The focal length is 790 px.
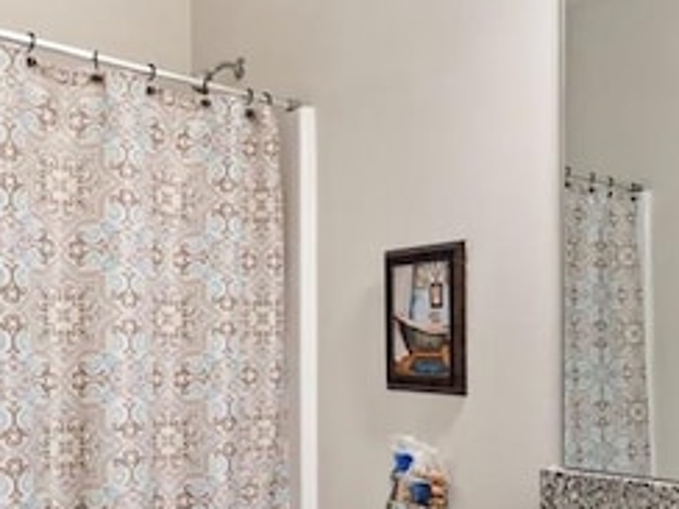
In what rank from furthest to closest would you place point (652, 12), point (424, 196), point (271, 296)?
point (271, 296) → point (424, 196) → point (652, 12)

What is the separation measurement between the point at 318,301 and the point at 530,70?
2.67 feet

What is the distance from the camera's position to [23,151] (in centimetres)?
178

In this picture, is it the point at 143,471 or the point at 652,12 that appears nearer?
the point at 652,12

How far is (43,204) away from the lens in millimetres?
1783

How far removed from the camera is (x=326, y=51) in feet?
6.71

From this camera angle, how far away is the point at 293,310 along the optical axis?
2.04 metres

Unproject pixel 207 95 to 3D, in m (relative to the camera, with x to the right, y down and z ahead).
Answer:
(-0.30, -0.37, 2.05)

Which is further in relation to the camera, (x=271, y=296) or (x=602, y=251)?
(x=271, y=296)

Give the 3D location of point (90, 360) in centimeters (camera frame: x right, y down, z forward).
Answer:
(-53, 24, 178)

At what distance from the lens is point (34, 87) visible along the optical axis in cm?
182

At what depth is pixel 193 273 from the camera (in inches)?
76.5

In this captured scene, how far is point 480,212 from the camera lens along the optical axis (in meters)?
1.53

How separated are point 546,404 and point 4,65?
4.26 feet

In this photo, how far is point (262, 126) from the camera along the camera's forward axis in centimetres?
210

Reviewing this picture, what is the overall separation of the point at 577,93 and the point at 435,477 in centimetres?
77

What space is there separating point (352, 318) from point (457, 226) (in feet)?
1.39

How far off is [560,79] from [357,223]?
0.64 m

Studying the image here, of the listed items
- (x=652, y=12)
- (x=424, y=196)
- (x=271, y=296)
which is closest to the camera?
(x=652, y=12)

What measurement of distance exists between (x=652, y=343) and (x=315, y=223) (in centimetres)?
101

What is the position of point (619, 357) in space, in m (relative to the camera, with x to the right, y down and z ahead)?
(0.48, 0.17, 1.27)

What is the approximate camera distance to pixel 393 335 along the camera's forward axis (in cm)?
171

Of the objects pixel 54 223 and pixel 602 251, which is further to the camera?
pixel 54 223
